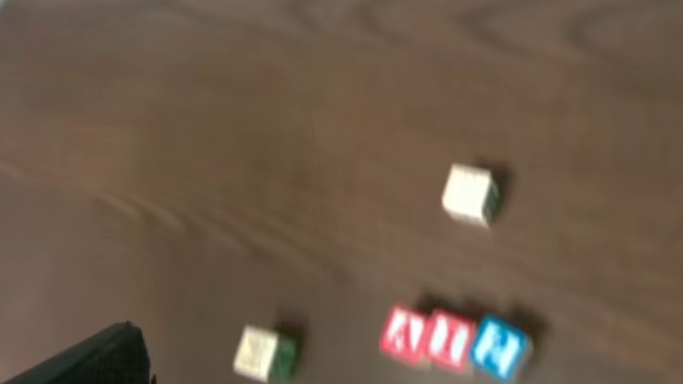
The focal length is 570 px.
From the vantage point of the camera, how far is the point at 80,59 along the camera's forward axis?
715 millimetres

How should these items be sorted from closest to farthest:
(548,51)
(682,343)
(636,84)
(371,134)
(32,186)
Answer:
1. (682,343)
2. (636,84)
3. (548,51)
4. (371,134)
5. (32,186)

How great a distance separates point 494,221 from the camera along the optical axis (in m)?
0.410

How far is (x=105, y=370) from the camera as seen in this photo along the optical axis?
0.094m

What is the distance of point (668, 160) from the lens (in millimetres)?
365

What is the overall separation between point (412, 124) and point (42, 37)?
1.824ft

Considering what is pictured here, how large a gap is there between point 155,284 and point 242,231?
0.316 ft

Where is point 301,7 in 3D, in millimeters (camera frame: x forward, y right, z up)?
(579, -40, 190)

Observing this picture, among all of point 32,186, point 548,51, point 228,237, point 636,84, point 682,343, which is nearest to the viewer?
point 682,343

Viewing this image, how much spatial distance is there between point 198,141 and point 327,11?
0.595ft

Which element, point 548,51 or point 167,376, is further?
point 167,376

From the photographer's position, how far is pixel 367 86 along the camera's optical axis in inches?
19.92

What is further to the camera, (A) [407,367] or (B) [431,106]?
(B) [431,106]

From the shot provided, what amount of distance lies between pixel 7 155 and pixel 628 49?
68.2 cm

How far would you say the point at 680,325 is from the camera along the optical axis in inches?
13.04

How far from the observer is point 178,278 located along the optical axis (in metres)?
0.528

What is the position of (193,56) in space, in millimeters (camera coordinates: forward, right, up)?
(624, -157, 147)

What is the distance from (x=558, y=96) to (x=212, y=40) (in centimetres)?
37.7

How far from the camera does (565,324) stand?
36.4 centimetres

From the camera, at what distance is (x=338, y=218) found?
47.3 centimetres

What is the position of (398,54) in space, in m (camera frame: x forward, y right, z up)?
(0.502, 0.053, 0.124)

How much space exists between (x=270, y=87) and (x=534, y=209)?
287 mm

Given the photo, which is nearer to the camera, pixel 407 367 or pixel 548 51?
pixel 407 367
